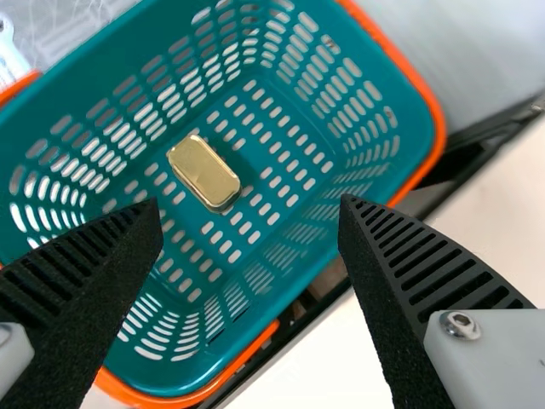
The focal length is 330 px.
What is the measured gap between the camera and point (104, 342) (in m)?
0.095

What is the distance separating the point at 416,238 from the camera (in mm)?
99

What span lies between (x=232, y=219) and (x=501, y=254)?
1.021 ft

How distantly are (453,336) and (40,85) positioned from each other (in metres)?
0.320

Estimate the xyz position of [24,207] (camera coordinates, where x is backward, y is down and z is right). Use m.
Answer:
(-0.315, 0.008, -0.238)

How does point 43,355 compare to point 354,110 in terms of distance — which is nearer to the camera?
point 43,355

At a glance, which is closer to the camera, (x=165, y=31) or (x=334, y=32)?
(x=165, y=31)

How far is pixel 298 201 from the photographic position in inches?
18.66

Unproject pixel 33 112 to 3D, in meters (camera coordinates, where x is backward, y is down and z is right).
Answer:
(-0.273, -0.072, -0.198)

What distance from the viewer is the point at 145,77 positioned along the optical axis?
0.337m

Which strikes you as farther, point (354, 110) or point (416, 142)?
point (354, 110)

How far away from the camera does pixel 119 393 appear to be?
24.5 centimetres

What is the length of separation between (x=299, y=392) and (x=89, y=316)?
191 mm

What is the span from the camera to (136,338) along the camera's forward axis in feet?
0.970

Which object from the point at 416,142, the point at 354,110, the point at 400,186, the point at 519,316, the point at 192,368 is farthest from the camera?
the point at 354,110

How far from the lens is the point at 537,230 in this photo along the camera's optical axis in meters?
0.266

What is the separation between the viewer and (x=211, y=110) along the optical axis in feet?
1.559

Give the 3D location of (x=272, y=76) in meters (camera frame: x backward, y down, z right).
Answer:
(-0.479, -0.177, 0.001)

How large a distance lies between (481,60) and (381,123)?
0.539 ft

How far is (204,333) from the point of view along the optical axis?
0.306 metres

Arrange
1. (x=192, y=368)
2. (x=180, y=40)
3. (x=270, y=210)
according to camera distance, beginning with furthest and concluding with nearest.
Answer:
(x=270, y=210) > (x=180, y=40) > (x=192, y=368)

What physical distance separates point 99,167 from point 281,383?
1.024 feet

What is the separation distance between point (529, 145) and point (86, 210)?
1.558 ft
